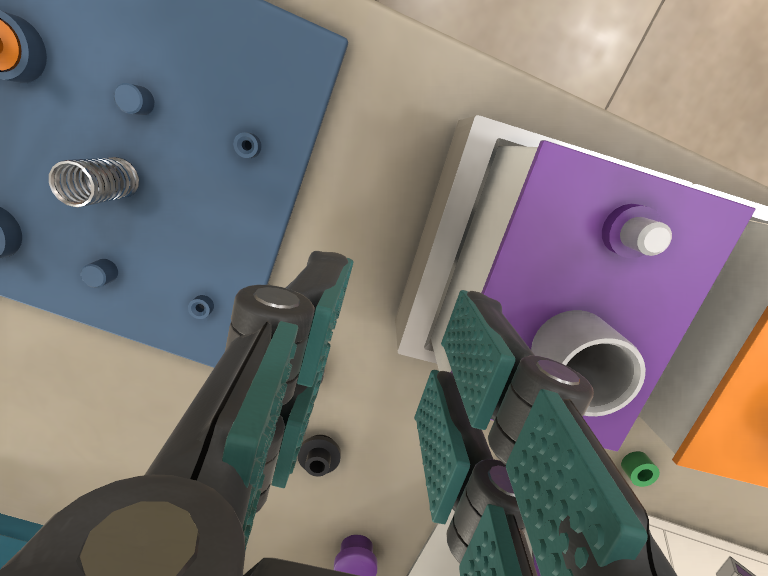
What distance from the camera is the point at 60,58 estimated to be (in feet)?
0.79

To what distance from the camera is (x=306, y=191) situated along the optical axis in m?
0.27

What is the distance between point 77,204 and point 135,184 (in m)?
0.04

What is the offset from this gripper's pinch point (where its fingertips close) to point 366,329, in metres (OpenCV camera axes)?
(-0.013, 0.005, 0.176)

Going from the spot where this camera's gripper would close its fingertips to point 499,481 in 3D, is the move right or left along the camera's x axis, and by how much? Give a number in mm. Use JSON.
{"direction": "right", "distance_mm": 26}

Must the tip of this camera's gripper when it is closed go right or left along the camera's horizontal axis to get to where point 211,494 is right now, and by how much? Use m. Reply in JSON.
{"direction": "left", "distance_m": 0.017}

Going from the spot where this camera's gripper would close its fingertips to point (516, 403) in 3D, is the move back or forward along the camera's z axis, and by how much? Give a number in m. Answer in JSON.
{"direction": "back", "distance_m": 0.036}

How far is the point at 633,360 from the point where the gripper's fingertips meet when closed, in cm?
9.7

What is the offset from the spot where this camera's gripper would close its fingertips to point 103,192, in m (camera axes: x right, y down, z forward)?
(-0.150, -0.075, 0.101)

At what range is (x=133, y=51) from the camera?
0.24 m

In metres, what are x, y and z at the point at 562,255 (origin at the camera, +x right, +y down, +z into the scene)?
(0.071, -0.013, 0.170)

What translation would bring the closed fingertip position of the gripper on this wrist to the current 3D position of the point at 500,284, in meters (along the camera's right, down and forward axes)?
(0.047, -0.025, 0.047)

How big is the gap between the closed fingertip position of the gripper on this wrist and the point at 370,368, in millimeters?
190

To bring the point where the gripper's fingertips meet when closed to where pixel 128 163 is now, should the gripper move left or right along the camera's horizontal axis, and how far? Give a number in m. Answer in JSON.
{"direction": "left", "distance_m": 0.153}

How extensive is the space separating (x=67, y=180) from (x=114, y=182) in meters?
0.02

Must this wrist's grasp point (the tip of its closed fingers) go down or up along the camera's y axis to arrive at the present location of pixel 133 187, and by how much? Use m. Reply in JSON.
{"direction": "up", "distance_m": 0.084}

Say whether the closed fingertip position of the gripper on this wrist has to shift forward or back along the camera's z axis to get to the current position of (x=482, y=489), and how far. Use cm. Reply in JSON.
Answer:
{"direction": "back", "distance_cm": 3.0}

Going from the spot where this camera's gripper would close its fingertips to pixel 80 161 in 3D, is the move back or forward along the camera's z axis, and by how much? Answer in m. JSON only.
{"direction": "forward", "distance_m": 0.094}

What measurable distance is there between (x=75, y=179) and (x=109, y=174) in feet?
0.07

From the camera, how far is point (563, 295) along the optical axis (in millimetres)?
176
